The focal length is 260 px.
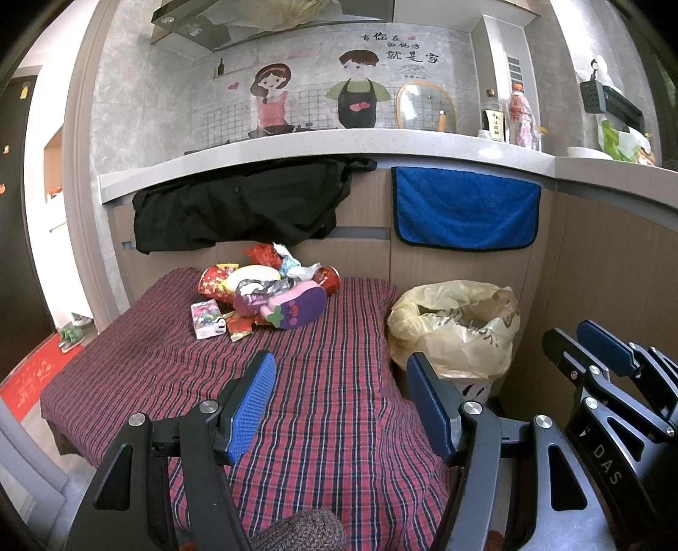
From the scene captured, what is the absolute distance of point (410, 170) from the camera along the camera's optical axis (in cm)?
49.0

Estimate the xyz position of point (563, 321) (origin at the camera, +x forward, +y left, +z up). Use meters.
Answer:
(0.438, -0.521, -0.082)

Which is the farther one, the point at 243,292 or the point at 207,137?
the point at 207,137

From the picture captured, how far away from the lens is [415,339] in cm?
41.6

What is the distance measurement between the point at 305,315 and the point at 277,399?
0.557ft

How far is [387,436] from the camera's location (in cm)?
26.4

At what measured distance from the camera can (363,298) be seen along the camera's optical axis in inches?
20.63

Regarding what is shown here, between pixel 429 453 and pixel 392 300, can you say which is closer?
pixel 429 453

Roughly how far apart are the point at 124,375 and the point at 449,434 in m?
0.458

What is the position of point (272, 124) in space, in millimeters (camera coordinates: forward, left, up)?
(984, 304, 727)

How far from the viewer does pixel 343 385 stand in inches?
12.34

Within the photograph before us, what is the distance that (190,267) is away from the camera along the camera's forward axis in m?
0.646

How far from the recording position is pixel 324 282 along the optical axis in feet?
1.663

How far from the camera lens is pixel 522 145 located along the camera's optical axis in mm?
593

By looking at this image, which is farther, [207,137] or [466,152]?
[207,137]

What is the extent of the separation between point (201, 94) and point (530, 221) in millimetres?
1483

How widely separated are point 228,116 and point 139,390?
1.216 metres
